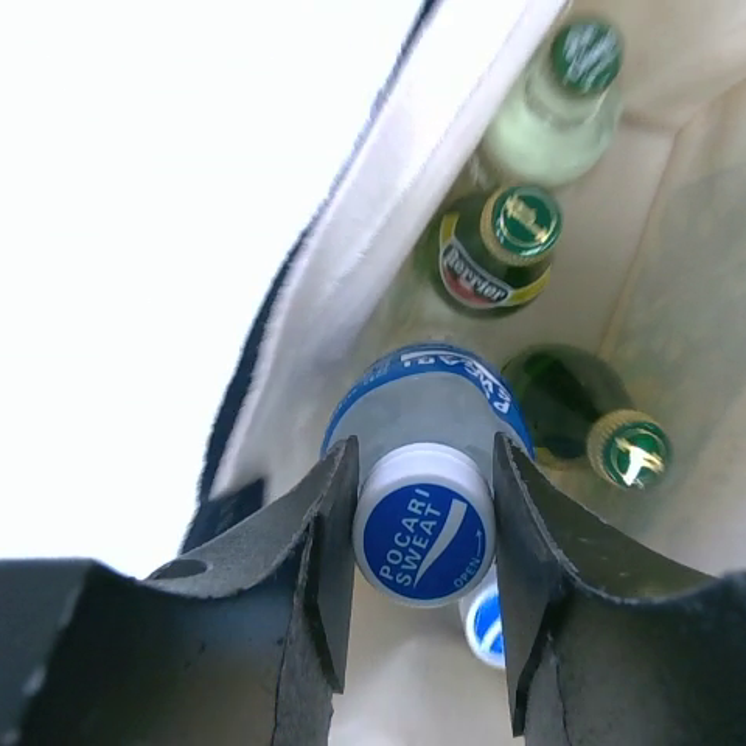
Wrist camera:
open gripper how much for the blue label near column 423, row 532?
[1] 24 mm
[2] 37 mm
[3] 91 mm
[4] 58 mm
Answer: 1
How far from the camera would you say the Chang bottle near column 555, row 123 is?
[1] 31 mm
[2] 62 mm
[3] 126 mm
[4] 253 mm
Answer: 4
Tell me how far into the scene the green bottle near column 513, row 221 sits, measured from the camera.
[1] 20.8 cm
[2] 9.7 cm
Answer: 1
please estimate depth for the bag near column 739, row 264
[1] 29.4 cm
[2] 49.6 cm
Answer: 1
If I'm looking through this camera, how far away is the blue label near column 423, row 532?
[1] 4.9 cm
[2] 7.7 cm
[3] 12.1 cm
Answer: 3
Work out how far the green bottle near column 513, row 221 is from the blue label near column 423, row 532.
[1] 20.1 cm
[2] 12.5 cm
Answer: 2
